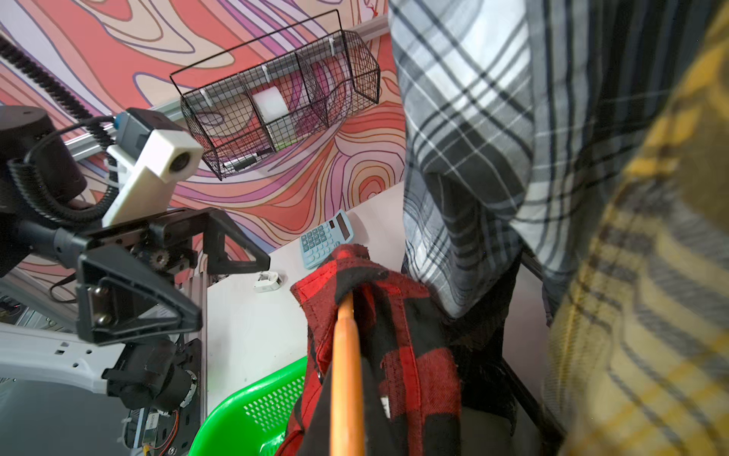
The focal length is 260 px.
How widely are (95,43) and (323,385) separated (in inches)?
25.66

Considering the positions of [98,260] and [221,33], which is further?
[221,33]

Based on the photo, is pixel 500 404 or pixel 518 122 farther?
pixel 500 404

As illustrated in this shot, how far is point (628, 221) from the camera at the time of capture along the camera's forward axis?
0.063 meters

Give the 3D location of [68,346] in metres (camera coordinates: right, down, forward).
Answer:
(-0.406, 0.159, 0.363)

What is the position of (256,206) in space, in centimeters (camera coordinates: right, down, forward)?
(-26.4, -5.6, 69.9)

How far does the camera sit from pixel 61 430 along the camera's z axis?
0.488 m

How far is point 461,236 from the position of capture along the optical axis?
0.412 ft

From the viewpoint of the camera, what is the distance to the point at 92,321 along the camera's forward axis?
0.568ft

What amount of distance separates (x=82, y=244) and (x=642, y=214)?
11.53 inches

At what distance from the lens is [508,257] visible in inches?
5.79

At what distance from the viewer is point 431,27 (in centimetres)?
10.6

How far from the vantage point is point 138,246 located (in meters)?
0.217

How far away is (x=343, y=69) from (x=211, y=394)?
0.693m

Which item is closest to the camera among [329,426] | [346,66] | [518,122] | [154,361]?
[329,426]

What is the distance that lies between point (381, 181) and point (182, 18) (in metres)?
0.585

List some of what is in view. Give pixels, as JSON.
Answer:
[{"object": "orange hanger", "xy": [346, 375]}]

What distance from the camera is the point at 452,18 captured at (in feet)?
0.334
